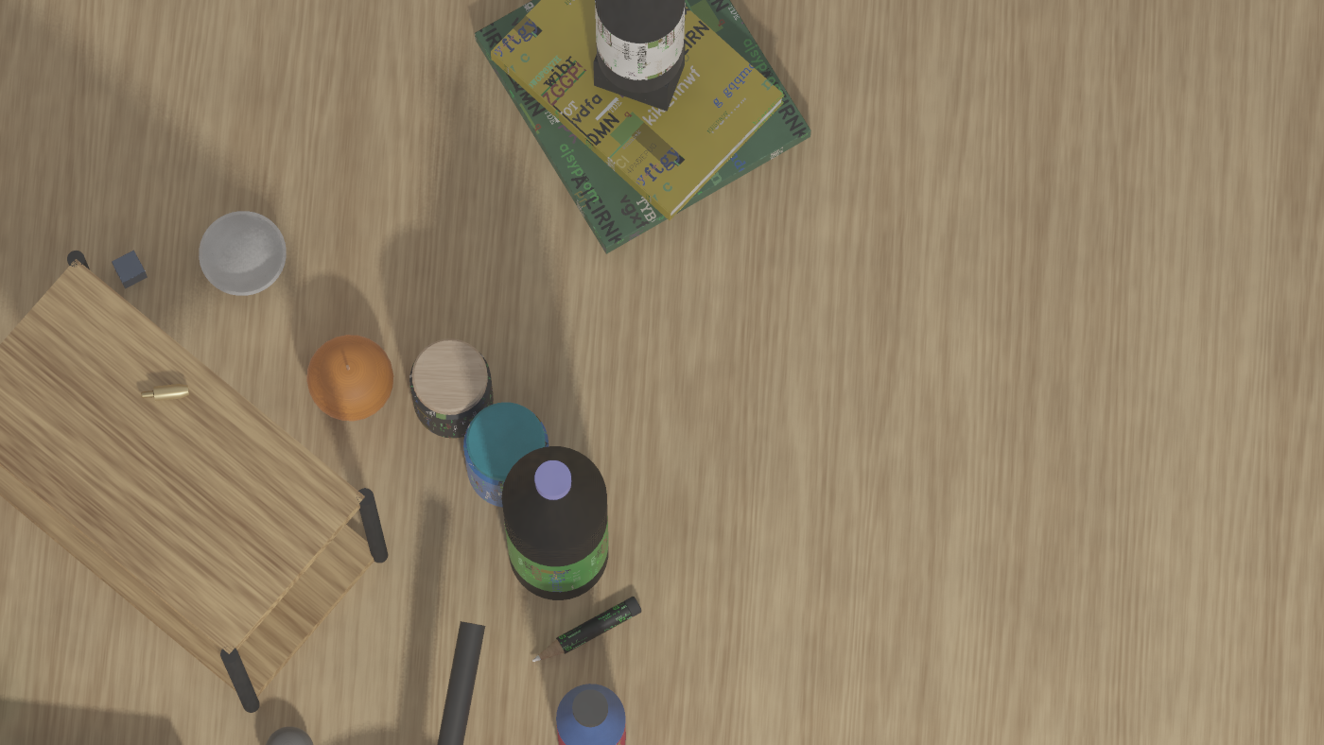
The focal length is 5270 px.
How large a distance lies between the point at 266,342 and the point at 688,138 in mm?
416

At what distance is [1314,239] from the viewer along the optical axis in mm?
4697

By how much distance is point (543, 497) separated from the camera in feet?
14.25

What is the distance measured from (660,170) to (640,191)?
27mm

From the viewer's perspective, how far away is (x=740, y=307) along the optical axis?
4.68m

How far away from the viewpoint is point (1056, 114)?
15.494 ft

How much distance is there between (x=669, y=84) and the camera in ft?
15.10

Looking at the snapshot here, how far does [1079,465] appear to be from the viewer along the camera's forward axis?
4.65 m

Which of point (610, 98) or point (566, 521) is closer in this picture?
point (566, 521)

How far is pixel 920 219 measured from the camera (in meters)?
4.70

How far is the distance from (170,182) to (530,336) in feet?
1.15

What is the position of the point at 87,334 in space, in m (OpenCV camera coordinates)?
(-0.481, -0.032, 4.414)

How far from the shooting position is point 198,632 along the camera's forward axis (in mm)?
4596

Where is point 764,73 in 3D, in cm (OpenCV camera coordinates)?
(9.2, -26.7, 470.7)

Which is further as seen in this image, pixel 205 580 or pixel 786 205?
pixel 786 205

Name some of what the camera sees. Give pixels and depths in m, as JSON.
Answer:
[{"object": "marker", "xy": [592, 629], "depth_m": 4.599}, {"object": "bottle", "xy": [591, 717], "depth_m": 4.413}]
